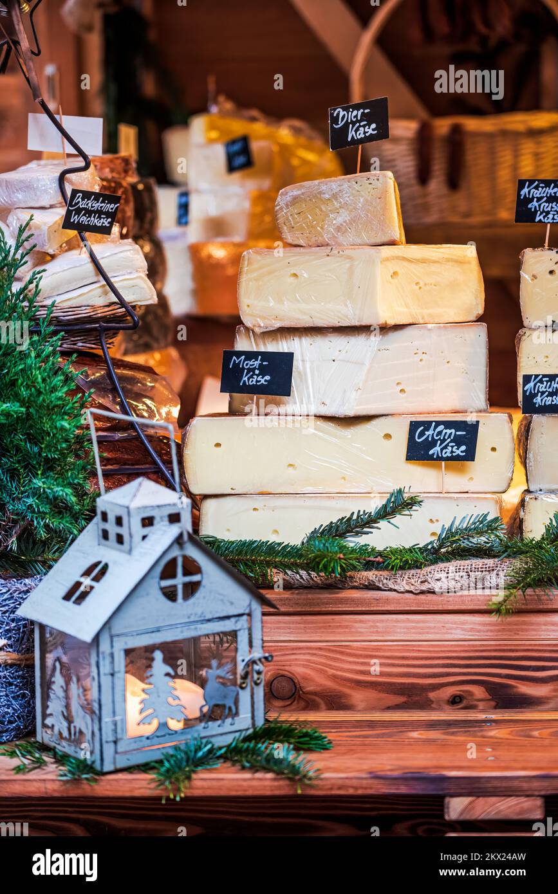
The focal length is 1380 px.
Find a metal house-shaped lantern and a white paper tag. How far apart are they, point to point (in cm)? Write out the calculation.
Metal house-shaped lantern: pixel (143, 633), depth ≈ 102.6 cm
White paper tag: pixel (73, 127), depth ≈ 126.5 cm
Gap in the image plane ≈ 44.0 cm
Depth gap = 126.5 − 102.6 = 23.9 cm
Total distance = √(gap in the image plane² + depth gap²) = √(44.0² + 23.9²) = 50.1 cm
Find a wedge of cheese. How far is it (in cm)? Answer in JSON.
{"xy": [336, 456], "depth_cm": 128.0}
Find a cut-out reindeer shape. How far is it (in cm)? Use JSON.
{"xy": [218, 693], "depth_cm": 106.7}
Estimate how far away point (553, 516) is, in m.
1.253
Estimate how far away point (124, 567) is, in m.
1.024
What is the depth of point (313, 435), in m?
1.276
